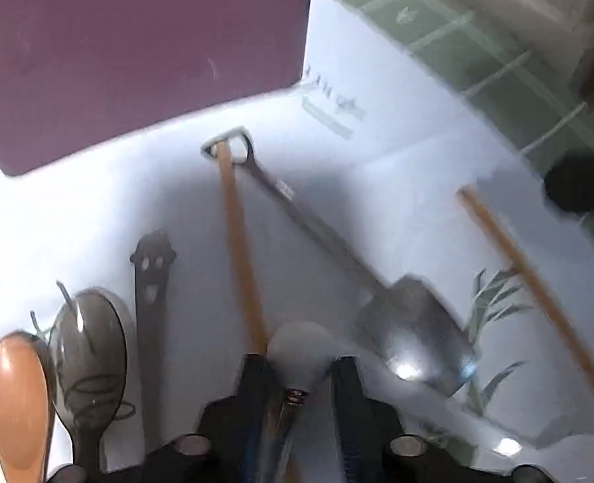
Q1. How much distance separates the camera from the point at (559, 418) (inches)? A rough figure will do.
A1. 5

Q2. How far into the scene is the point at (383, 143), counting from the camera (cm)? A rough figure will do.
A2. 19

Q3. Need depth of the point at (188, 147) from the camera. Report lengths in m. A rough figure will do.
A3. 0.19

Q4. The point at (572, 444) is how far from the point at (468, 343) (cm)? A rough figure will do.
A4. 6

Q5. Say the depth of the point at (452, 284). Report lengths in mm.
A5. 153

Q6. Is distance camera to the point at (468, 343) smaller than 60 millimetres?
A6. no

